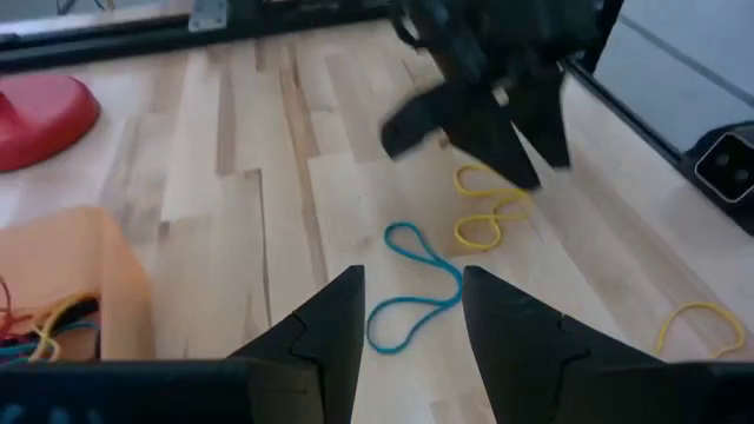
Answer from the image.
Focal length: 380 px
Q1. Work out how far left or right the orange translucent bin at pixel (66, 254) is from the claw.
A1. Should be 22.0 cm left.

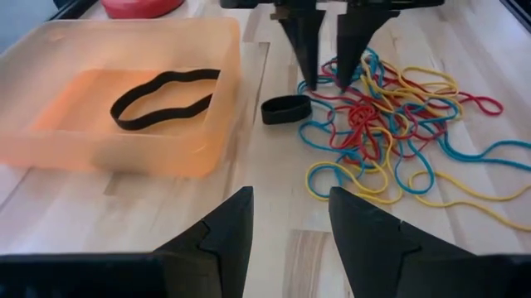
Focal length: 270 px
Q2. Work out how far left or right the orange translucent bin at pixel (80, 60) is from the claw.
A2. Should be 26.8 cm left.

